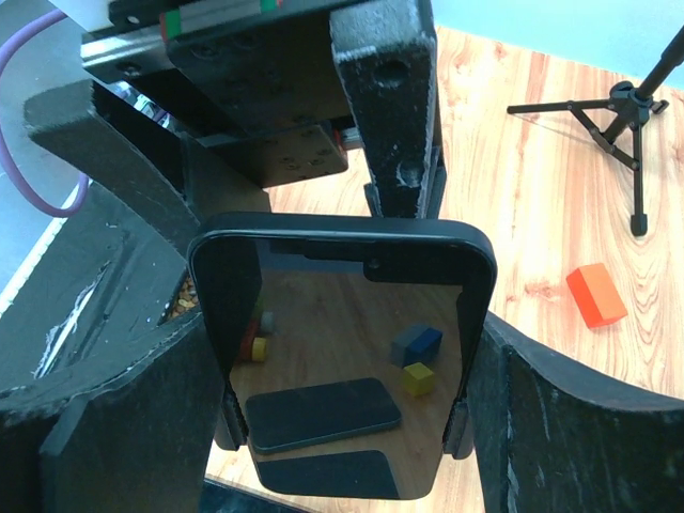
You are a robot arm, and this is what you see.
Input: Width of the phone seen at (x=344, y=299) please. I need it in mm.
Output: Close to 70mm.
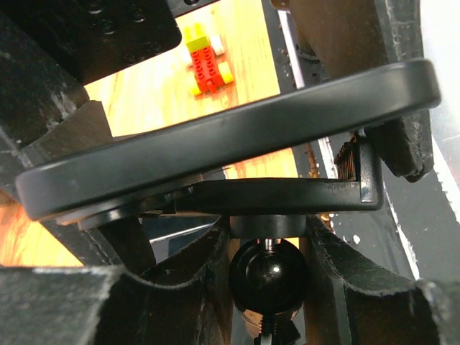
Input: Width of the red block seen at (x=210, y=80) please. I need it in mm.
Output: Close to 32mm.
